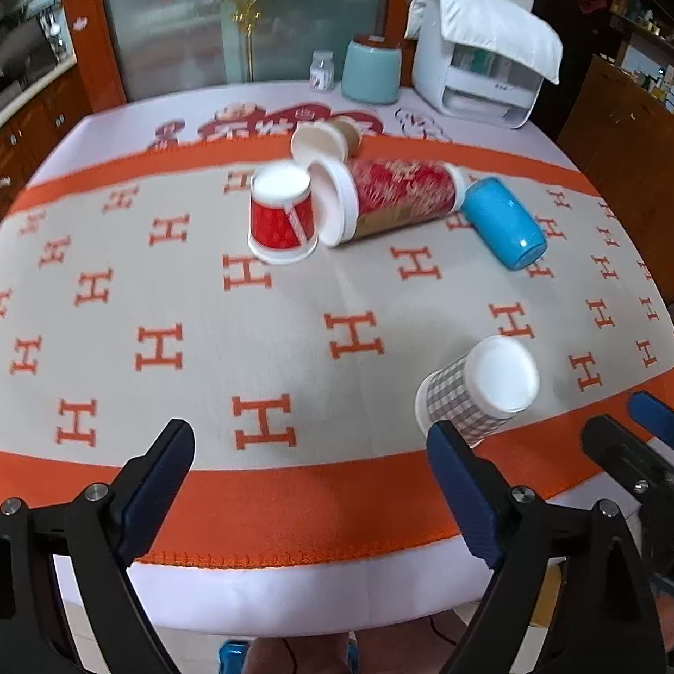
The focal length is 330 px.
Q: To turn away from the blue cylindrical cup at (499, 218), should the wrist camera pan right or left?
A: Left.
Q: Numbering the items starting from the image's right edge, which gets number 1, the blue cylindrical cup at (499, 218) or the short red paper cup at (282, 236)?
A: The blue cylindrical cup.
